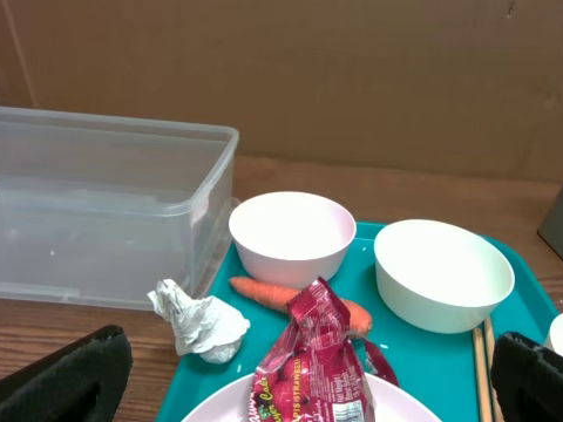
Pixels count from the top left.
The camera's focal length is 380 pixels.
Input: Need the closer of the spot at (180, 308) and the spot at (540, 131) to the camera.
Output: The spot at (180, 308).
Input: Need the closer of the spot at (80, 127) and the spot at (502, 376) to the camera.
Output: The spot at (502, 376).
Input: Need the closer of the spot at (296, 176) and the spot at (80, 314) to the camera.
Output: The spot at (80, 314).
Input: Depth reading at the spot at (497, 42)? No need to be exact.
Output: About 50cm.
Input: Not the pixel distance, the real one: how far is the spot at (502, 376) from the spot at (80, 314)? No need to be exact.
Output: About 32cm.
